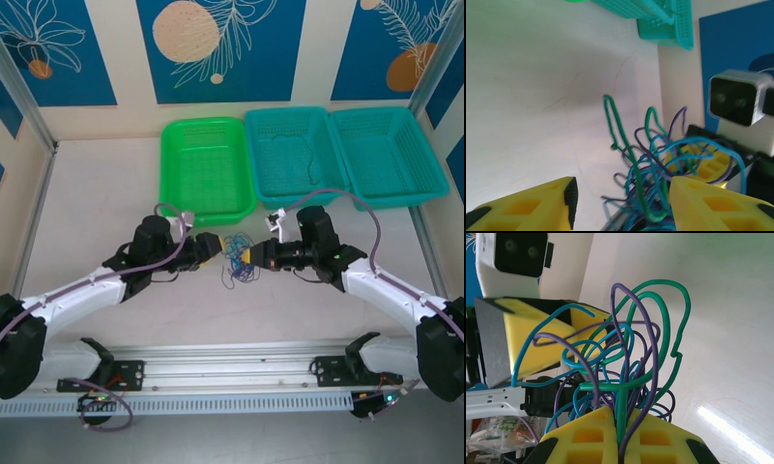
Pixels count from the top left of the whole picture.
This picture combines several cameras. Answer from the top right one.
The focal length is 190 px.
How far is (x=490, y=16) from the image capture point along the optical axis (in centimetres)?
18.1

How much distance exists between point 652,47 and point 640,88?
17.6 cm

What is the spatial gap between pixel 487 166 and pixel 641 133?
357 mm

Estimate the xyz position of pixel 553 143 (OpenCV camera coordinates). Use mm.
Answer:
(-86, 36, 243)

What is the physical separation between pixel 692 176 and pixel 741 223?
78mm

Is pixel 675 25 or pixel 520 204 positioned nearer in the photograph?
pixel 520 204

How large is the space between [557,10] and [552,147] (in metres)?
0.185

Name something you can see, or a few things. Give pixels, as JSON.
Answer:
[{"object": "cables", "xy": [651, 174]}]

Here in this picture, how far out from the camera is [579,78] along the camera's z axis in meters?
0.290

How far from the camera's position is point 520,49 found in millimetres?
207

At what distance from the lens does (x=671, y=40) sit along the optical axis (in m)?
0.458

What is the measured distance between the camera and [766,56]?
55.9 centimetres

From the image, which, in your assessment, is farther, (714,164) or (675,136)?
(675,136)

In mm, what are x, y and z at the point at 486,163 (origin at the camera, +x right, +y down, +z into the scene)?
(-124, 45, 174)

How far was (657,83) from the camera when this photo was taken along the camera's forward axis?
2.002 ft

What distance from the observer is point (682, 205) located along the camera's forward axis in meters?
0.076

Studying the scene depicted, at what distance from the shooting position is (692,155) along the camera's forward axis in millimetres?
146

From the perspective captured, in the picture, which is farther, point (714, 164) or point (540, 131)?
point (540, 131)
